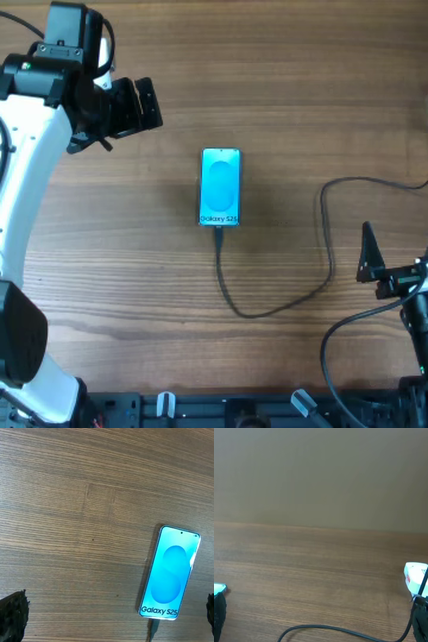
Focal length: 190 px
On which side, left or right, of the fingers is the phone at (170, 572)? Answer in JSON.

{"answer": "right"}

